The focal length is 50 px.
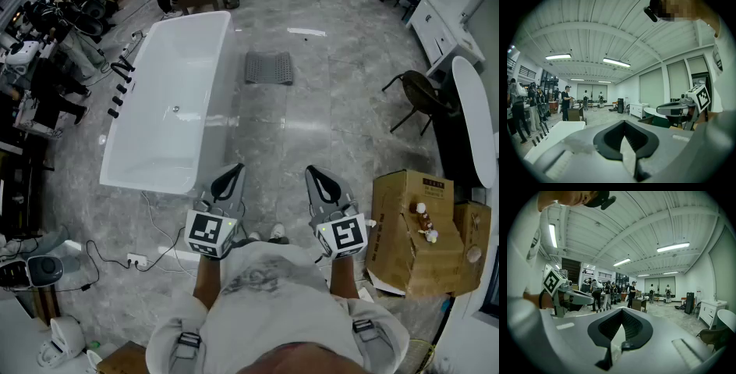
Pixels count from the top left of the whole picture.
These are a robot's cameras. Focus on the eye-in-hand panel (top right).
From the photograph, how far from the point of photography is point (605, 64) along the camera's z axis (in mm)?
2558

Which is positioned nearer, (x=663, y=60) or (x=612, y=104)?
(x=663, y=60)

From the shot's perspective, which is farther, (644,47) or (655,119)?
(655,119)

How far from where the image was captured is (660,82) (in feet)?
6.965

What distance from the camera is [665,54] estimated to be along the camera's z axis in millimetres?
1519

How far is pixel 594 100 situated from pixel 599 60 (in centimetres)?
429.0

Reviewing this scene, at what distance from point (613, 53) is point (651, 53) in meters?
1.425

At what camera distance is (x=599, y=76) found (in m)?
4.147

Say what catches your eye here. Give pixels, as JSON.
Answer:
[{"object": "white beamed ceiling", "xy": [596, 32]}]

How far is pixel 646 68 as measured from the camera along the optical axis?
268.8 centimetres

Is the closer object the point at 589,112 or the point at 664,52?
the point at 664,52

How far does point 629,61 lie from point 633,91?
6.445 ft

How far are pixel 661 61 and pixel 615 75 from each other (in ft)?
10.419

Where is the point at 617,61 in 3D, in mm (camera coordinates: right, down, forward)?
(-196, -1177, 1899)

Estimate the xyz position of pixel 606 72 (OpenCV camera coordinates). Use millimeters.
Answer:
(-1167, -1429, 3574)

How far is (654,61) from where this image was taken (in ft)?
6.619

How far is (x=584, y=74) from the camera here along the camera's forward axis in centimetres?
352.3

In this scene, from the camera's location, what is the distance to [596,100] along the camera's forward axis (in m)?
5.365
